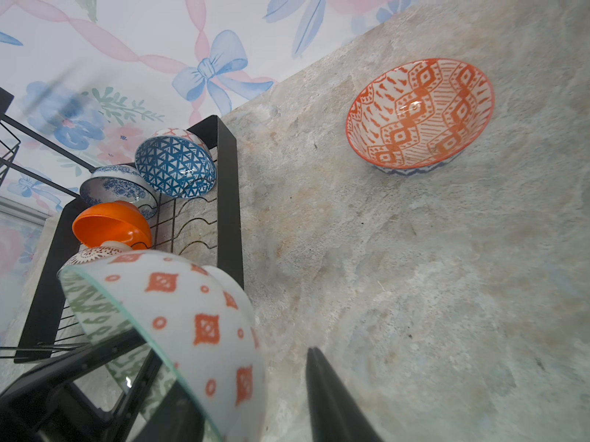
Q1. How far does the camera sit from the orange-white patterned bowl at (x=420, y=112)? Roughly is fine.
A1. 29 cm

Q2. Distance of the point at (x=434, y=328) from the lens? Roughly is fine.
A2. 23 cm

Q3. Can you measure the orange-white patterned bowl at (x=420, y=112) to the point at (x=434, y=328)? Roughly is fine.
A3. 21 cm

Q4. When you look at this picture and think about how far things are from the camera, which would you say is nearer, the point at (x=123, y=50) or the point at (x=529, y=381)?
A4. the point at (x=529, y=381)

